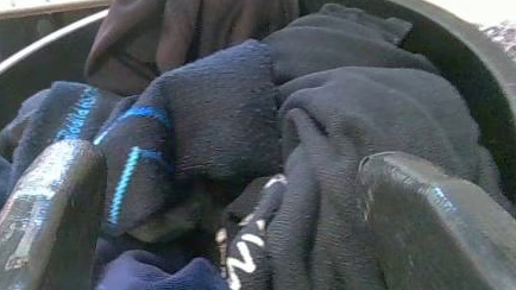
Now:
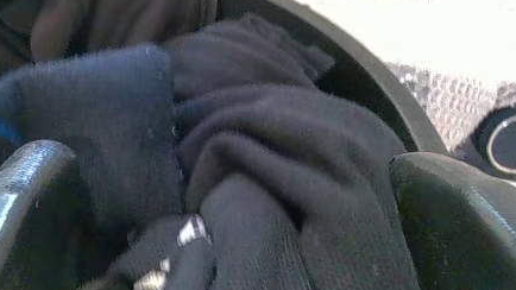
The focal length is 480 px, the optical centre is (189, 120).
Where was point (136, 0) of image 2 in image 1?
[230, 13]
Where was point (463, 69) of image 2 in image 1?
out of view
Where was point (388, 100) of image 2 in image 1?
[464, 44]
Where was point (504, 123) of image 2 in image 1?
out of view
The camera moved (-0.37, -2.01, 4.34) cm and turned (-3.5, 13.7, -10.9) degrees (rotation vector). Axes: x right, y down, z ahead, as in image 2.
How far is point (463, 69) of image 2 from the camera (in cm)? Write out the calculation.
In image 1: out of view, so can't triangulate
Depth by eye ≈ 27.6 cm
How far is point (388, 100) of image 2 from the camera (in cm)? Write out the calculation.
In image 1: (464, 44)
Lens distortion: small
Corrected for the turn = (464, 44) rotated by (3.5, -13.7, 10.9) degrees = (340, 61)
Shift in x = 340 − 388 = -48 px
Pixels from centre = 340 − 189 = 151 px
Depth = (focal length × move right − pixels from centre × move ahead) ÷ shift = (480 × (-0.37) − 151 × 4.34) ÷ (-48) = (-177.6 − 655.34) ÷ (-48) = -832.94 ÷ (-48) = 17.4 cm
